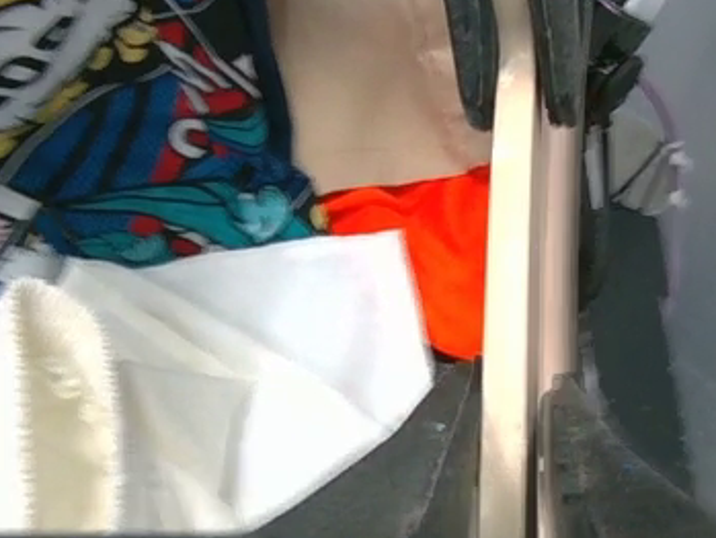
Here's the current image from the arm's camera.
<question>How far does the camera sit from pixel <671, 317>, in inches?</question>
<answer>21.0 inches.</answer>
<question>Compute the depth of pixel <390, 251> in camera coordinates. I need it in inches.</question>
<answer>19.9 inches.</answer>
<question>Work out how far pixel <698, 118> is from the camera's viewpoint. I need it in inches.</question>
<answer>25.0 inches.</answer>
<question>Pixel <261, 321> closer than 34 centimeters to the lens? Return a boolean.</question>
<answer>False</answer>
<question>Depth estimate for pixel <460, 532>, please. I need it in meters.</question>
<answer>0.099 meters.</answer>
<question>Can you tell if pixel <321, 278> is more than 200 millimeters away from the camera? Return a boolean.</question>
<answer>True</answer>
